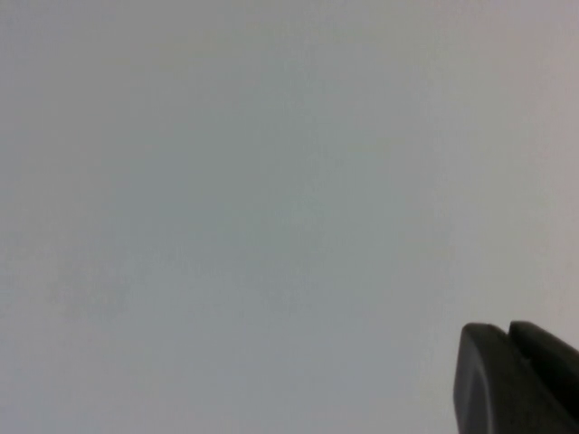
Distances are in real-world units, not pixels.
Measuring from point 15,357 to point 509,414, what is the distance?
59.6 cm

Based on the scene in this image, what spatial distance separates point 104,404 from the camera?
0.563 m

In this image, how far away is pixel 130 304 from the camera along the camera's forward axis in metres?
0.563

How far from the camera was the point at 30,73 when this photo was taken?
573 millimetres

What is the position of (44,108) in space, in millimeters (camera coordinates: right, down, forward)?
(-251, -120, 573)

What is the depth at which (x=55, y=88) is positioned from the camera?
57.2 centimetres

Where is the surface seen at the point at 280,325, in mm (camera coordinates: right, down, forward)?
(-6, 102, 554)

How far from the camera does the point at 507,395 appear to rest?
8.1 cm

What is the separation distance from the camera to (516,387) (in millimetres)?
84

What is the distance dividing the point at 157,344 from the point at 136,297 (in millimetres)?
53

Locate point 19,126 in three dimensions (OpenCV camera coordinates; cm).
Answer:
(-27.8, -10.3, 57.5)

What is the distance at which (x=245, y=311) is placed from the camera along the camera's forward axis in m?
0.556

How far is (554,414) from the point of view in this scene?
0.250 feet

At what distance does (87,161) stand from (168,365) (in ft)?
0.745

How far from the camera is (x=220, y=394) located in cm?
55.6
